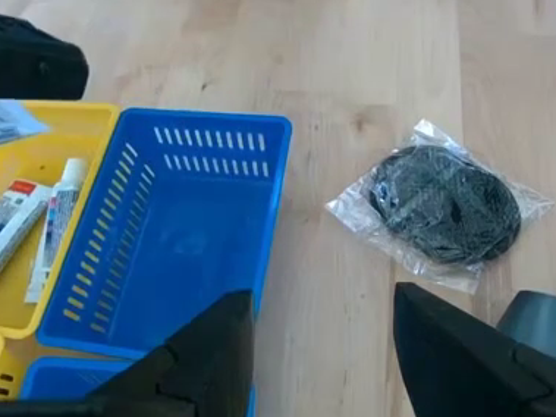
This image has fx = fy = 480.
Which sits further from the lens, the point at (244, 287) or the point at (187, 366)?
The point at (244, 287).
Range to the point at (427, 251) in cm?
Approx. 28.8cm.
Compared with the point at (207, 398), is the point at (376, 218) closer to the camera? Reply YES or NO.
NO.
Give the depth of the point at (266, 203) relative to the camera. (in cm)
Approx. 32.0cm.
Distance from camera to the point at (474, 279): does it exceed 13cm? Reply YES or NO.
YES.
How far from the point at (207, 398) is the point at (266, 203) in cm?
Approx. 25.8cm.
